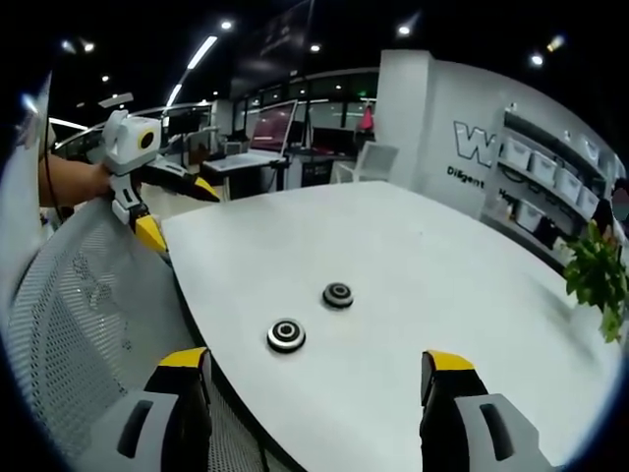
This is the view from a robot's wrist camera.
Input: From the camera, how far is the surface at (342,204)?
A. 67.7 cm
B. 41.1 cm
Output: A.
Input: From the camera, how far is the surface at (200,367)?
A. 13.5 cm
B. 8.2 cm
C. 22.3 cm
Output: B.
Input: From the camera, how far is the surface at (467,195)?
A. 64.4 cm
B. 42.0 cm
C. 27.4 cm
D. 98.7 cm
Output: D.
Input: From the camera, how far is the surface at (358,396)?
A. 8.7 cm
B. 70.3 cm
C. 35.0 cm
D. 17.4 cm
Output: D.
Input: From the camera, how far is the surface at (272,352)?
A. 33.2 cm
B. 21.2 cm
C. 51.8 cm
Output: B.
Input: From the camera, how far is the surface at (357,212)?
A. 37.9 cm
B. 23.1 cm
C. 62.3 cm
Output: C.
